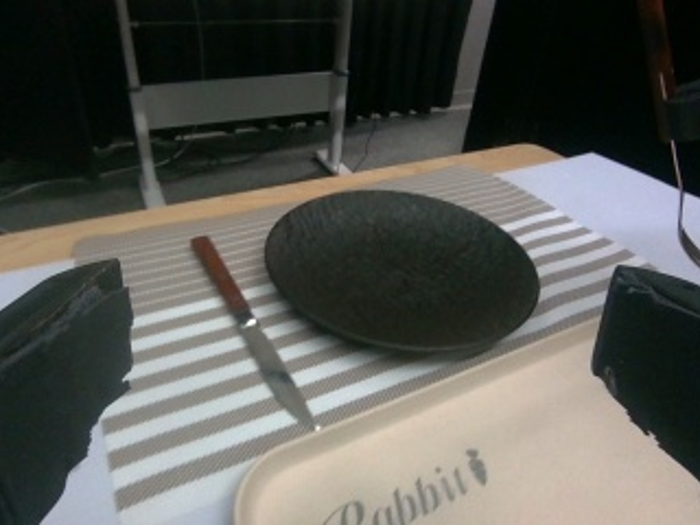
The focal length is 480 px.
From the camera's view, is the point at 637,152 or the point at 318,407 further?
the point at 637,152

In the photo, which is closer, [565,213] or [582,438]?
[582,438]

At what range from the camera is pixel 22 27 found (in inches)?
51.23

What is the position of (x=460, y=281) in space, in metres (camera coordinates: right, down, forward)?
(0.085, 0.014, 0.376)

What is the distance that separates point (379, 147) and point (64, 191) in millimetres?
1357

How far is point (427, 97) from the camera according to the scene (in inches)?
104.94

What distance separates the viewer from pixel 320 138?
2280 mm

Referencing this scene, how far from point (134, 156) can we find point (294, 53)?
82.7 cm

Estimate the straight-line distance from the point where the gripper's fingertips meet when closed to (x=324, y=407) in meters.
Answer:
0.181

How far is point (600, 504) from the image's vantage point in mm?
244

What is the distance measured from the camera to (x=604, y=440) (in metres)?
0.275

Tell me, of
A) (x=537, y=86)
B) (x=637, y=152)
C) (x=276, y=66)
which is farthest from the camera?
(x=276, y=66)

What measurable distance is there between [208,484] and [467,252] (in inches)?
10.59

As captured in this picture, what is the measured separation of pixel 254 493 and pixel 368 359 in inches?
4.48

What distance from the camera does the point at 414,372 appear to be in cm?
30.5

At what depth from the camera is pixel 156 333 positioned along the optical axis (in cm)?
31.1

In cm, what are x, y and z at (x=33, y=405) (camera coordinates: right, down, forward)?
(-4.3, 2.0, 6.1)

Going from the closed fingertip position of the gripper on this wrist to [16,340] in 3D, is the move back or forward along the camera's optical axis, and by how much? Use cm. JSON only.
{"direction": "back", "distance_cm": 5.4}

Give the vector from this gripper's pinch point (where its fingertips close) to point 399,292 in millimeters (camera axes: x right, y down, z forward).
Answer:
(34, 14, 244)

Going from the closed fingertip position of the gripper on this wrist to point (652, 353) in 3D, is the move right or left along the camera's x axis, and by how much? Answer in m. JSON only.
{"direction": "right", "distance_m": 0.047}

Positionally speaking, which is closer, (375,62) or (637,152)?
(637,152)

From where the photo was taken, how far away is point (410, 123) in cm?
257.2

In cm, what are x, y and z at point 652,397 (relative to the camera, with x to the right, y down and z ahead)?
(4.9, 2.2, 7.9)

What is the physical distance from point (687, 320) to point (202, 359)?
271 mm

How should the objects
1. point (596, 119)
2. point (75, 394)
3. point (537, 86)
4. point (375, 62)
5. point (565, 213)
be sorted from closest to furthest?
point (75, 394)
point (565, 213)
point (596, 119)
point (537, 86)
point (375, 62)

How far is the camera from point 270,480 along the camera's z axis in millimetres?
232

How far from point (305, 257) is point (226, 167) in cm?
169.5
